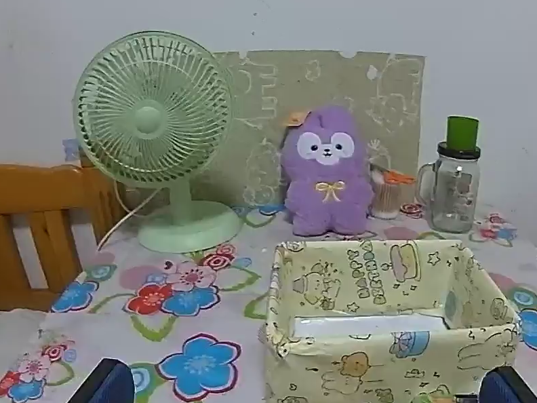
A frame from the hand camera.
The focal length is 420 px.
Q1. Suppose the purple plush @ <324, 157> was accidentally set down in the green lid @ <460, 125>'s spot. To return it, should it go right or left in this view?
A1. left

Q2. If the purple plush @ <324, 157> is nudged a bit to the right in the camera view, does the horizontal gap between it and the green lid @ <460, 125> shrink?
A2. yes

